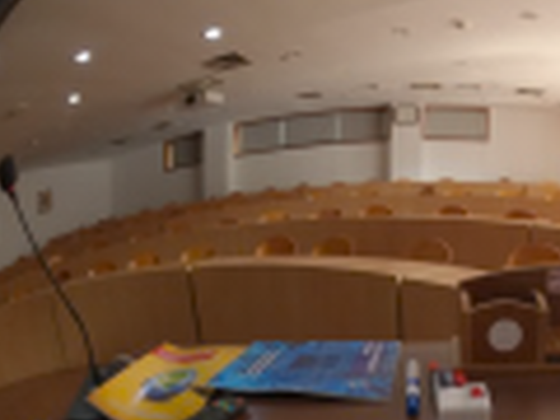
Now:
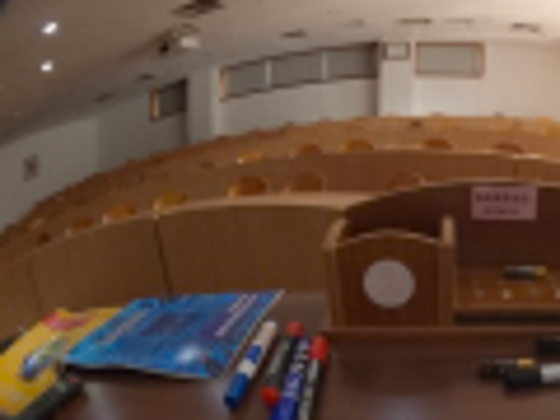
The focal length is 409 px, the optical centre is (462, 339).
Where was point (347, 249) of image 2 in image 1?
[479, 313]
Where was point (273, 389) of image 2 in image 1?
hidden
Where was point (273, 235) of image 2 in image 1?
[311, 295]
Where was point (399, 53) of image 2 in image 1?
[408, 118]
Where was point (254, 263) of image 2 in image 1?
[291, 320]
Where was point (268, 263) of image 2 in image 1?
[305, 321]
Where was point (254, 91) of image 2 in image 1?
[270, 148]
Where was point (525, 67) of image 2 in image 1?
[528, 131]
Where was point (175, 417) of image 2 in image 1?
out of view
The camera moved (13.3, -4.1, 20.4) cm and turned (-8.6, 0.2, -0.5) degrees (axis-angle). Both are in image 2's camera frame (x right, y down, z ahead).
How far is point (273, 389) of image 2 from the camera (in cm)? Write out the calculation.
In image 1: hidden, so can't triangulate
Depth by eye ≈ 31.5 cm
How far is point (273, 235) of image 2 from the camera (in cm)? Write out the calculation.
In image 1: (311, 295)
Lens distortion: too large to triangulate
Depth by eye ≈ 192.5 cm
